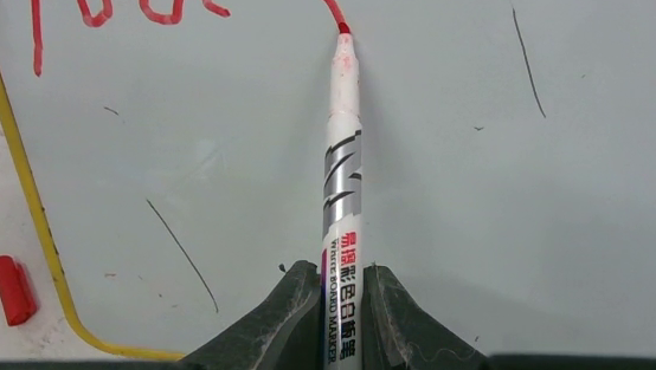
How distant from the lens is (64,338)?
0.28 m

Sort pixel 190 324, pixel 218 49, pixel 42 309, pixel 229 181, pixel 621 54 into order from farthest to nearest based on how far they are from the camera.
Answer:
pixel 42 309 > pixel 190 324 > pixel 229 181 > pixel 218 49 > pixel 621 54

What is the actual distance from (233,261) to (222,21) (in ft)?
0.29

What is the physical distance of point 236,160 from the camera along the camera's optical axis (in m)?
0.18

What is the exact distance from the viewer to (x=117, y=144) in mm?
185

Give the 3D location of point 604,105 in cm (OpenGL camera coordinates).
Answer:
(8.2, 2.3, -14.8)

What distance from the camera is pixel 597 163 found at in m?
0.16

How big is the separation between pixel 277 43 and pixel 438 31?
48mm

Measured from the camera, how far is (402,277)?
7.46 inches

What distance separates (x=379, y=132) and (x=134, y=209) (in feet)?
0.32

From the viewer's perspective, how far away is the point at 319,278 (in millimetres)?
122

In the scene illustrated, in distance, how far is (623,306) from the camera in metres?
0.18

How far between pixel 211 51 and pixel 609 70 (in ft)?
0.39

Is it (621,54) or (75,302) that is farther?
(75,302)

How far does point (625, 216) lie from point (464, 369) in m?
0.12

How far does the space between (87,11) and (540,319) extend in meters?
0.19

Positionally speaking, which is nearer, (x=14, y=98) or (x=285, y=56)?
(x=285, y=56)

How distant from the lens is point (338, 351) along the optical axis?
4.42 inches

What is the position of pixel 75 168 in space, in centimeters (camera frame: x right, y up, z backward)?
(-9.3, 0.6, -19.2)

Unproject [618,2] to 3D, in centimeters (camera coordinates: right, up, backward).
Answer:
(7.8, 4.9, -13.6)

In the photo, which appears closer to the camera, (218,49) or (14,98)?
(218,49)

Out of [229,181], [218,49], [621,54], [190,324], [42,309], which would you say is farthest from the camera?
[42,309]

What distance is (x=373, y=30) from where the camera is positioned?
0.15 meters
